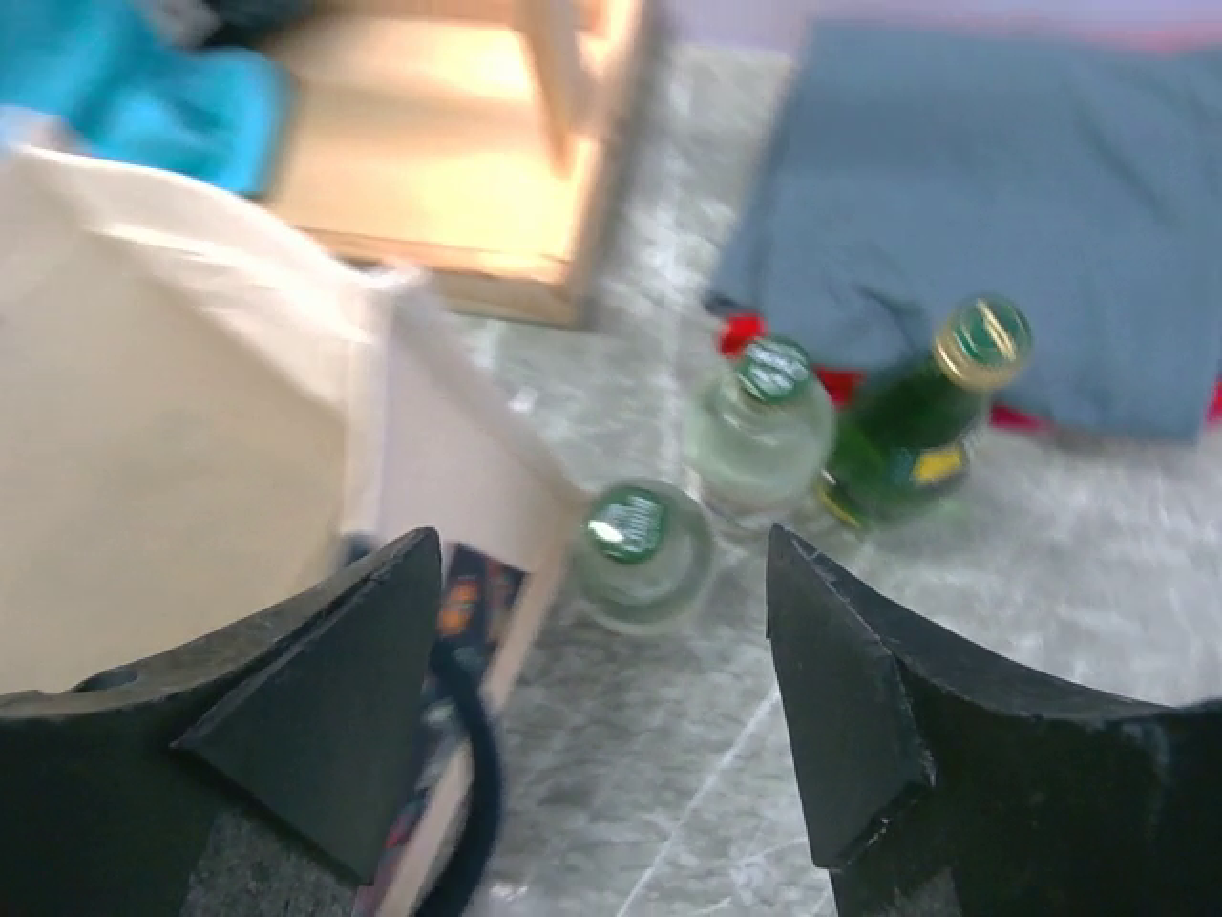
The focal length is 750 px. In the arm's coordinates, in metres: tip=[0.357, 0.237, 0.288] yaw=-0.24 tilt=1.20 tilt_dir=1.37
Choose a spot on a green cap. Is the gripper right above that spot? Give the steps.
Green cap: pixel (774, 363)
Where the gripper would land: (656, 624)
Gap right in the picture ≈ 0.046 m
Gap up in the picture ≈ 0.084 m
Picture right, in the arm's axes = (cos(yaw), sin(yaw)) = (cos(-0.24), sin(-0.24)) = (0.971, -0.238)
Picture up, in the arm's axes = (-sin(yaw), cos(yaw)) = (0.238, 0.971)
Move = gap right * picture right + gap up * picture up = 0.046 * (0.971, -0.238) + 0.084 * (0.238, 0.971) = (0.065, 0.071) m
New position = tip + move = (0.357, 0.237) + (0.065, 0.071) = (0.422, 0.308) m
Distance to move = sqrt(0.065^2 + 0.071^2) = 0.096 m
Lined up (within 0.02 m)? 0.096 >= 0.02, so no
